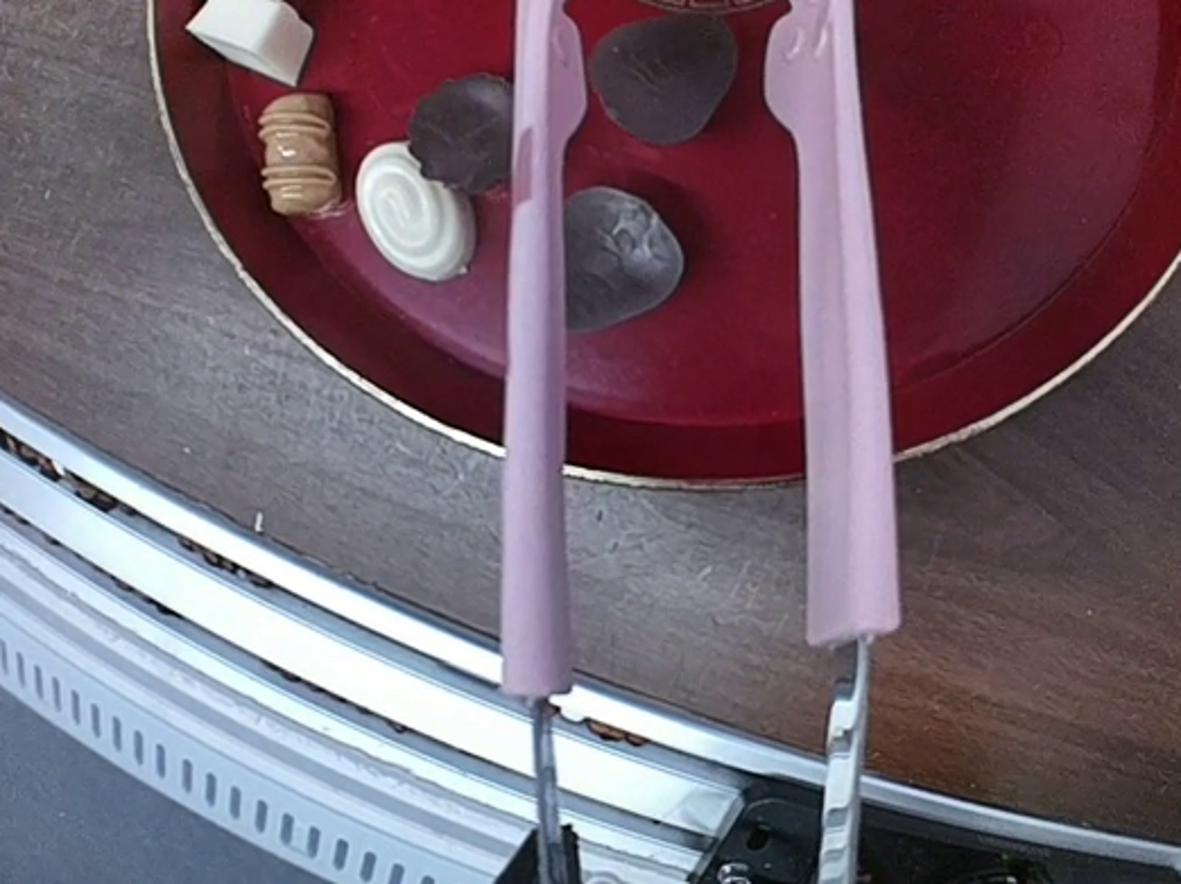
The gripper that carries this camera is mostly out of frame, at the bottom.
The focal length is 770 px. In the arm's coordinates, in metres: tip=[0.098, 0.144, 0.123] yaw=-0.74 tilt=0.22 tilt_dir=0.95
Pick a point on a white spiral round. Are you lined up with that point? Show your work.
White spiral round: at (417, 222)
Where the gripper would land: (704, 562)
Offset right in the image ≈ -0.068 m
Offset up in the image ≈ 0.092 m
Image right, in the arm's axes = (cos(yaw), sin(yaw)) = (cos(-0.74), sin(-0.74)) = (0.738, -0.674)
Image up, in the arm's axes = (-sin(yaw), cos(yaw)) = (0.674, 0.738)
Move = offset right × image right + offset up × image up = -0.068 × (0.738, -0.674) + 0.092 × (0.674, 0.738) = (0.012, 0.114) m
New position = tip + move = (0.098, 0.144) + (0.012, 0.114) = (0.110, 0.258) m
Distance to move = √(0.012² + 0.114²) = 0.115 m
Lined up (within 0.02 m)? 0.115 ≥ 0.02, so no
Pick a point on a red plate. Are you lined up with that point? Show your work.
Red plate: at (1062, 57)
Where the gripper would land: (704, 562)
Offset right in the image ≈ 0.100 m
Offset up in the image ≈ 0.139 m
Image right, in the arm's axes = (cos(yaw), sin(yaw)) = (cos(-0.74), sin(-0.74)) = (0.738, -0.674)
Image up, in the arm's axes = (-sin(yaw), cos(yaw)) = (0.674, 0.738)
Move = offset right × image right + offset up × image up = 0.100 × (0.738, -0.674) + 0.139 × (0.674, 0.738) = (0.167, 0.035) m
New position = tip + move = (0.098, 0.144) + (0.167, 0.035) = (0.265, 0.179) m
Distance to move = √(0.167² + 0.035²) = 0.171 m
Lined up (within 0.02 m)? 0.171 ≥ 0.02, so no
